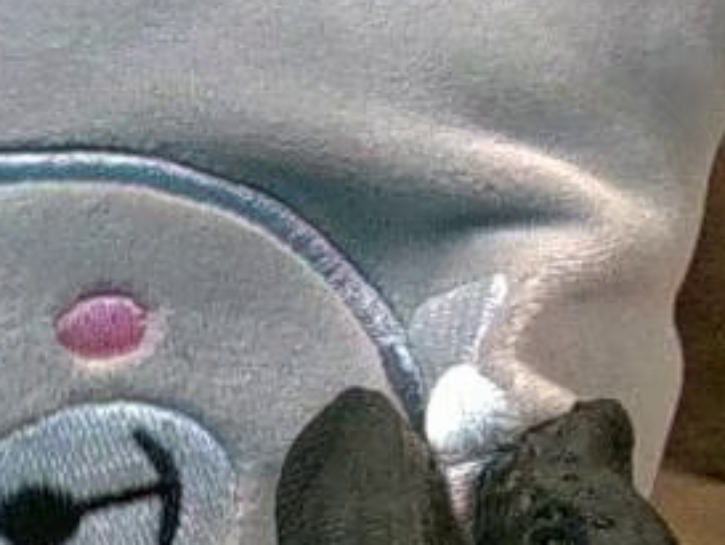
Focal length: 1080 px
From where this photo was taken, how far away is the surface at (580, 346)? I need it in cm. 11.6cm
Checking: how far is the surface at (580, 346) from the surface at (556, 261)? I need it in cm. 1.0cm
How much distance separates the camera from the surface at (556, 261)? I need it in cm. 11.7cm
